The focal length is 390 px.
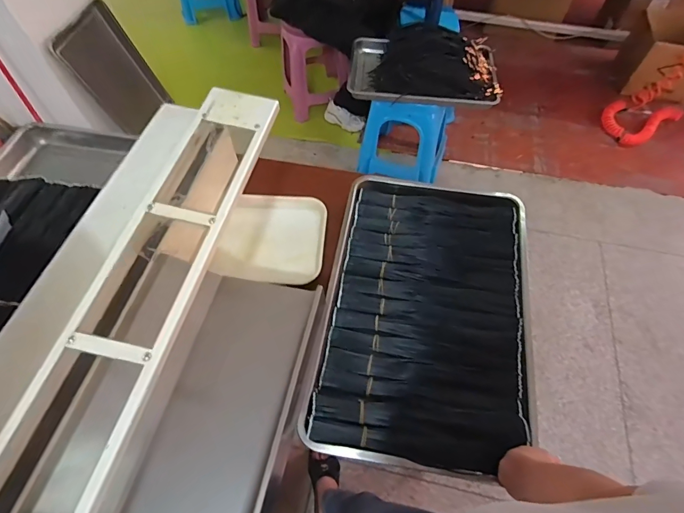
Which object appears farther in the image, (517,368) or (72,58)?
(72,58)

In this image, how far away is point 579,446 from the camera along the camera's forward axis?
4.301 feet

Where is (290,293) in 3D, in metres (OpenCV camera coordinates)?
(-0.098, 0.073, 0.768)

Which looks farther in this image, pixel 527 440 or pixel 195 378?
pixel 195 378

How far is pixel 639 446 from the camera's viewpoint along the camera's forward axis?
4.316 feet

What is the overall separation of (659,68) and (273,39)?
2268mm

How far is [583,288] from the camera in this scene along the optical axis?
168.7 cm

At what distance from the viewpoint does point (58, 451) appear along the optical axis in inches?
21.23

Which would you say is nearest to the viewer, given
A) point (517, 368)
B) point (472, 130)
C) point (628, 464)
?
point (517, 368)

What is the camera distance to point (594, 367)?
1.468m

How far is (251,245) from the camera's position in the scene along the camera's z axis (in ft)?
2.869

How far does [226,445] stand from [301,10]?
179.4 cm

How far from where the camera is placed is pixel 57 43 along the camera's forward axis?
5.362ft

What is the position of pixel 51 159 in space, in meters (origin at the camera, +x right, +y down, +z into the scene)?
(-0.769, -0.258, 1.064)

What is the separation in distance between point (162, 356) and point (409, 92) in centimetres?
135.3

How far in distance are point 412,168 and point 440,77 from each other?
1.331 feet

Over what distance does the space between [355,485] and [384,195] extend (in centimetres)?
96.6

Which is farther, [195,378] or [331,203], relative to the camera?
[331,203]

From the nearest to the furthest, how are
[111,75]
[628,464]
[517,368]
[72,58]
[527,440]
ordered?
[527,440], [517,368], [628,464], [72,58], [111,75]

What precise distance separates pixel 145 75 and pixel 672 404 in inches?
107.48

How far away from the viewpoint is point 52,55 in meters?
1.628

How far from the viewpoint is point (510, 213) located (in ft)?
2.825

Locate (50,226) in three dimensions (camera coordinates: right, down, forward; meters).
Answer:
(-0.617, -0.064, 0.852)
